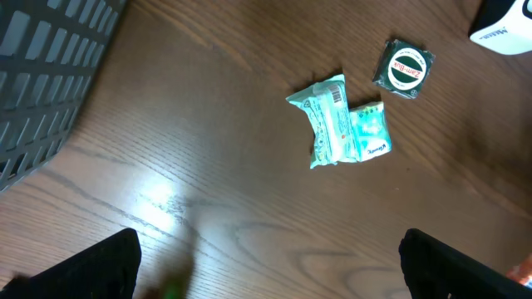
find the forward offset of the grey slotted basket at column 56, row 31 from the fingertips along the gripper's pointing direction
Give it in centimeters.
14.7 centimeters
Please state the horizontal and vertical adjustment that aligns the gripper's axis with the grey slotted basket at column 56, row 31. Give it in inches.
Left 6.2 inches; up 2.5 inches
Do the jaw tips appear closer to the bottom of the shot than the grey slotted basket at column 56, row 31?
Yes
